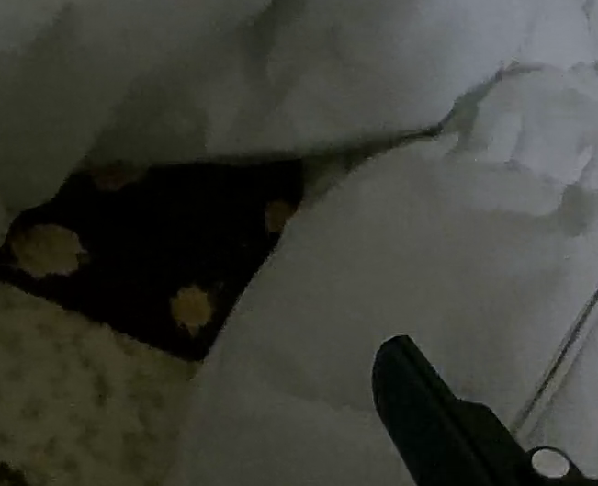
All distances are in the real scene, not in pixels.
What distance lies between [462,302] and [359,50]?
10.4 centimetres

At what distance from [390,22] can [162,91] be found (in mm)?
99

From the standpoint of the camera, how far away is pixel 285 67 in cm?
21.4

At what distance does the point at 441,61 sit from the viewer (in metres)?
0.238

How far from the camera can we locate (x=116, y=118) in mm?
206

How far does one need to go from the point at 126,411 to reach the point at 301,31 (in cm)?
15.9

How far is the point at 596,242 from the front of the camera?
0.229 meters

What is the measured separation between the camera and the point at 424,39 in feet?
0.761

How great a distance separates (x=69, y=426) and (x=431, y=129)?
19.0 cm

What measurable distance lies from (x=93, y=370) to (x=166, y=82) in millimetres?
114

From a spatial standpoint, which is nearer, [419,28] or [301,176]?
[419,28]

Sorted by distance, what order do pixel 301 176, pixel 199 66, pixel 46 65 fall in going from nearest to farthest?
pixel 46 65
pixel 199 66
pixel 301 176

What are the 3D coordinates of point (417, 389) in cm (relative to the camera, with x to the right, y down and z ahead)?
(2.2, 2.6, 10.0)

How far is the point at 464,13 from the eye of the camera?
0.806 ft

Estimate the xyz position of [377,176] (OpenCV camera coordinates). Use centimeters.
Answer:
(3.2, -2.5, 22.5)

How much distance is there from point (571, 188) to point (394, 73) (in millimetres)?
103

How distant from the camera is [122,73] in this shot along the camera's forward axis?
0.627 feet

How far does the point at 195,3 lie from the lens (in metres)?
0.190

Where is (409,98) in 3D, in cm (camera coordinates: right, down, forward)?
(4.8, -5.8, 23.1)

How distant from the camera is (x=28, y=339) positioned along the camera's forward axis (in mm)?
202

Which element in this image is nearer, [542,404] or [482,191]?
[542,404]

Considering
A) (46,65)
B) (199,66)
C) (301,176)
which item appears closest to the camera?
(46,65)

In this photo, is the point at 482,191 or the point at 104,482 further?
the point at 482,191
